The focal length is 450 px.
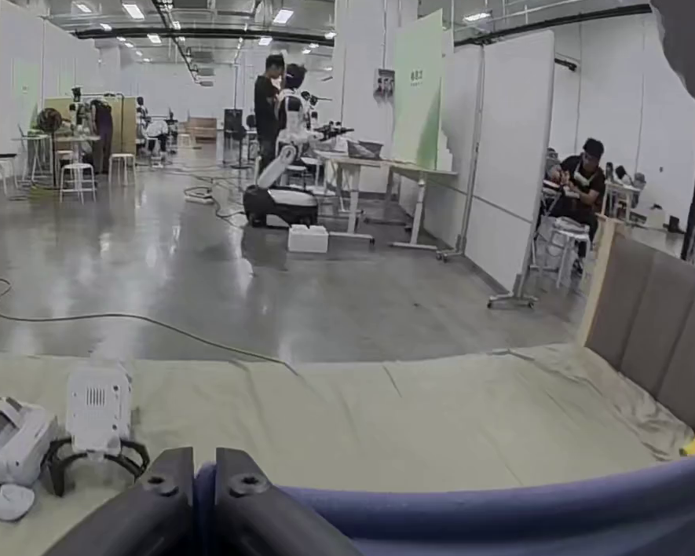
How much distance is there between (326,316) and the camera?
250.0 cm

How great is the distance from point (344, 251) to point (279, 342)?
171.5 cm

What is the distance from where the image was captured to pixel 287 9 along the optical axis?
6381mm

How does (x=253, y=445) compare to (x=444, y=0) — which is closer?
(x=253, y=445)

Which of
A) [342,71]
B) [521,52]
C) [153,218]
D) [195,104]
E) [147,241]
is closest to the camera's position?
[521,52]

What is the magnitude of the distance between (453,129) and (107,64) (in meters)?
5.385

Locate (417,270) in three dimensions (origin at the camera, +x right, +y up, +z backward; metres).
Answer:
(0.546, 0.055, -3.478)

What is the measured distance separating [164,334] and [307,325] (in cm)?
74.8

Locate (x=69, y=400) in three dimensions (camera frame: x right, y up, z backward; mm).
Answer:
(-404, -194, -559)

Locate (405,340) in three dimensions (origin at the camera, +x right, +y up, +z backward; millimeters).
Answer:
(313, -323, -2352)

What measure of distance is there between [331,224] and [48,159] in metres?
4.089

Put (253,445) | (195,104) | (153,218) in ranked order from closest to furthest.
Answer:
1. (253,445)
2. (153,218)
3. (195,104)

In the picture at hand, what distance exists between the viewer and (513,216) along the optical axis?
304.8cm

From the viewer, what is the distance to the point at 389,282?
3.164 meters

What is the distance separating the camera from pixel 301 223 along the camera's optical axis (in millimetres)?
3989

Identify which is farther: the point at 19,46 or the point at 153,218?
the point at 19,46

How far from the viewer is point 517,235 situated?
2.993 metres

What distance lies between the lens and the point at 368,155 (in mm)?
4062

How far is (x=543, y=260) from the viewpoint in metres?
3.968

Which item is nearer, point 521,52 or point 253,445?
point 253,445

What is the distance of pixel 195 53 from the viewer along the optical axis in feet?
20.309

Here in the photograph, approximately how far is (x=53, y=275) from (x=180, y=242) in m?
1.172

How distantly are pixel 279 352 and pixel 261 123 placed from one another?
2853 millimetres
